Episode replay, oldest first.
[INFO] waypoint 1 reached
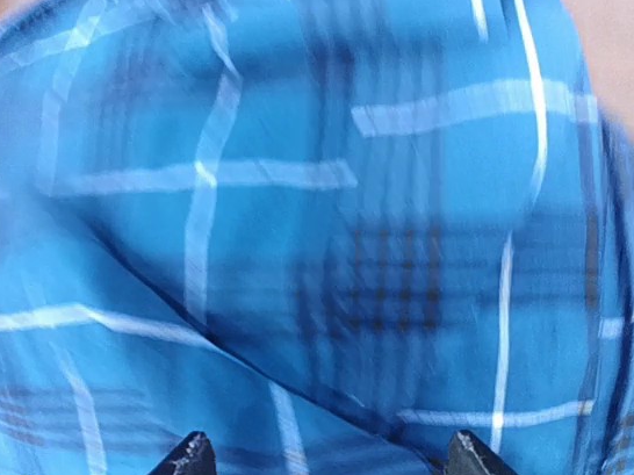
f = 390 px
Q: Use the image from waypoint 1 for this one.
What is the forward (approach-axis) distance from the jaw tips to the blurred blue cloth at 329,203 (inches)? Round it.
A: ~3 inches
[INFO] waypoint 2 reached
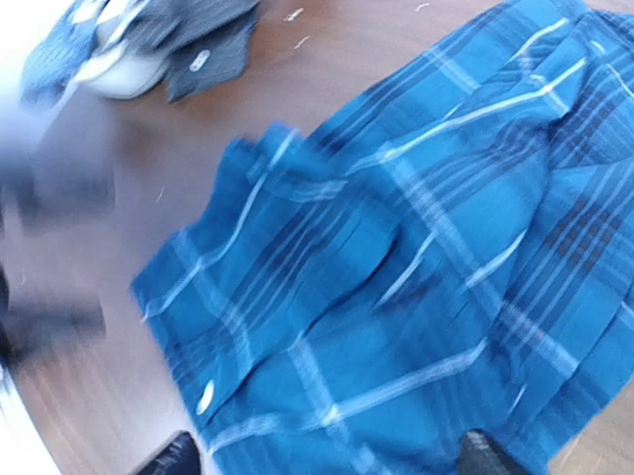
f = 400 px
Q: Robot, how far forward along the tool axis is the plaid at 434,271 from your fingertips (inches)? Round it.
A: ~4 inches
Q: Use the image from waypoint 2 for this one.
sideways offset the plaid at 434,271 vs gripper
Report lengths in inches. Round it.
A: Right 2 inches
